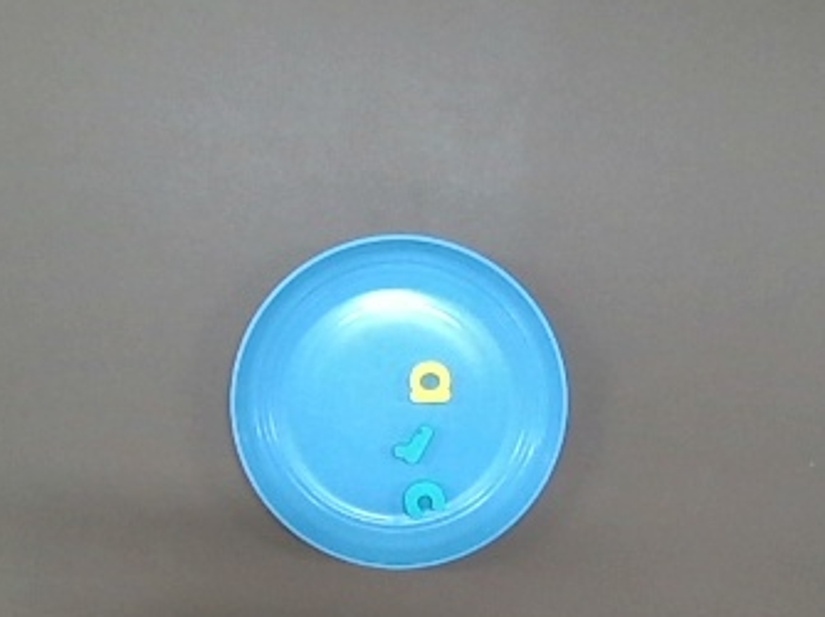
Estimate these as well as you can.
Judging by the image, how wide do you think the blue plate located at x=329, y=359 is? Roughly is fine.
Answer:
20 cm.
